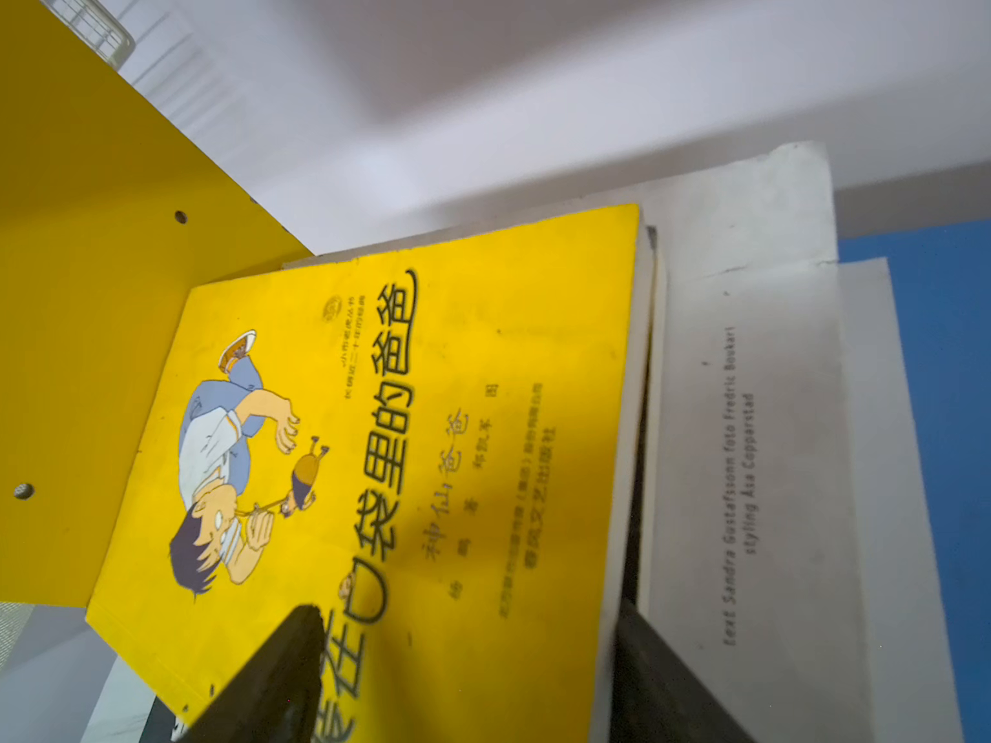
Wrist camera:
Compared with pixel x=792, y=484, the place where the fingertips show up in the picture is lower.
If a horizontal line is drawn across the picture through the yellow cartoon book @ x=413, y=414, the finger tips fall below it.
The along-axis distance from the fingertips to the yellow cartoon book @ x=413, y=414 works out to 3.1 cm.
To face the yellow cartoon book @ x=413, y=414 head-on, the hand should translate 1.2 cm left and 3.2 cm up.
